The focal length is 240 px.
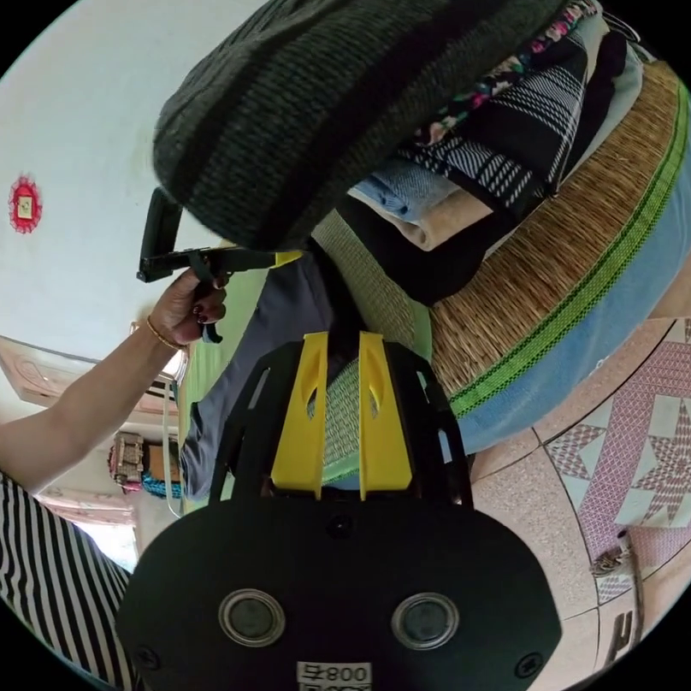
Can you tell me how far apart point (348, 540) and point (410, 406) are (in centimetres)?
4.9

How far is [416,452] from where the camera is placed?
0.07 m

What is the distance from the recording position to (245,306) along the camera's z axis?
62.9cm

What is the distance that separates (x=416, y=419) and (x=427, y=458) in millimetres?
15

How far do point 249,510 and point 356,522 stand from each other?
2.5cm

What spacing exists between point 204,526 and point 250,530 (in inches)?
0.46

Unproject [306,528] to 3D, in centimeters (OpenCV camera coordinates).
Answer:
(-0.8, 4.0, 4.3)

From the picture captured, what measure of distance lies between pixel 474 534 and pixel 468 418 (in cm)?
14.3

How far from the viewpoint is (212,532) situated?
0.129ft

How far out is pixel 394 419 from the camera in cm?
7.7

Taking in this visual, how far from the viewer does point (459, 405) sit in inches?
6.52

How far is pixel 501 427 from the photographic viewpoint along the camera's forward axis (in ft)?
0.57

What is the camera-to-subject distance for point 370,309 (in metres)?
0.24

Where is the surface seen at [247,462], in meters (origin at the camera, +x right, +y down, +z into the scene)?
(-0.028, 0.034, 0.061)

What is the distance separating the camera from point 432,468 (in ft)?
0.21

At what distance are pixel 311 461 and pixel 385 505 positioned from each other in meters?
0.03

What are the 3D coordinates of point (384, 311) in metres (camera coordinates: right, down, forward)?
(0.038, -0.033, 0.228)

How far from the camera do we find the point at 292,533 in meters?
0.04
